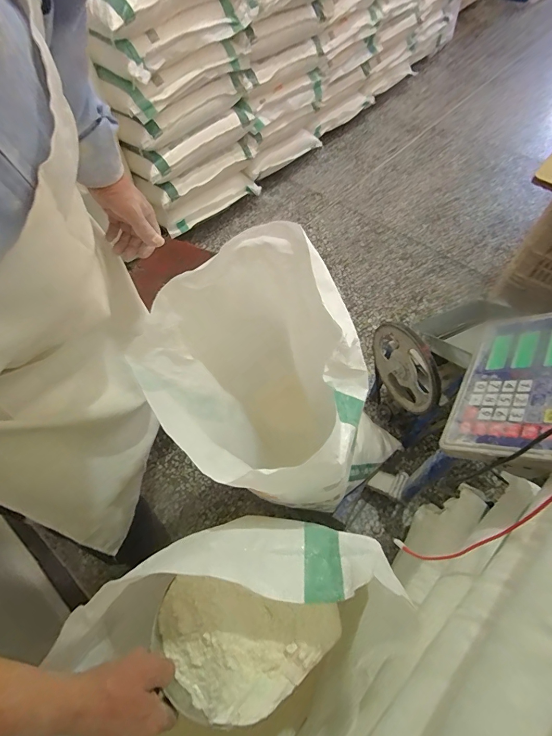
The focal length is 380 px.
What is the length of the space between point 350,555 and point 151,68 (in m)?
1.287

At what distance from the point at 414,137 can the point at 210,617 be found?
7.330 feet

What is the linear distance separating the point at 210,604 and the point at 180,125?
134.7 centimetres

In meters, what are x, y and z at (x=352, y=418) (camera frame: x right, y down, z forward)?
(0.098, 0.065, 0.479)

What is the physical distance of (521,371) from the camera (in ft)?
1.587

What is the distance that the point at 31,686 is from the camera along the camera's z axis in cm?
30.2

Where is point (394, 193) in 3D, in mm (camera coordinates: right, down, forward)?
(541, -798, 1712)

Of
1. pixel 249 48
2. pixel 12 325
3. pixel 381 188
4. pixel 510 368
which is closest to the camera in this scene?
pixel 12 325

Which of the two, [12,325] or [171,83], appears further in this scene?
[171,83]

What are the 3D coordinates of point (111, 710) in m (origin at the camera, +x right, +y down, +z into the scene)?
(-0.146, 0.304, 0.333)

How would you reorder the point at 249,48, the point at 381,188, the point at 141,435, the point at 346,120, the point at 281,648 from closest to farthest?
the point at 281,648
the point at 141,435
the point at 249,48
the point at 381,188
the point at 346,120

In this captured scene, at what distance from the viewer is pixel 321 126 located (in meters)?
1.785

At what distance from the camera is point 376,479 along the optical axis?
983 mm

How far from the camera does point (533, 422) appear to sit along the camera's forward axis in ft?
1.407

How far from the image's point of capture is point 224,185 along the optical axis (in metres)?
1.487

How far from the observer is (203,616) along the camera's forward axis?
432 millimetres

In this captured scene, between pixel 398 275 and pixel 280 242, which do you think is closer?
pixel 280 242

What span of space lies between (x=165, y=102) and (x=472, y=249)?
49.04 inches

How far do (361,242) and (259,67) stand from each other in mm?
710

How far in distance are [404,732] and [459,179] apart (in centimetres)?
201.9

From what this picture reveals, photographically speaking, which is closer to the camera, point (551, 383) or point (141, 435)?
point (551, 383)

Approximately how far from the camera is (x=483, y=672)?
0.240 metres

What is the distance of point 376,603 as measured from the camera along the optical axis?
0.458 m
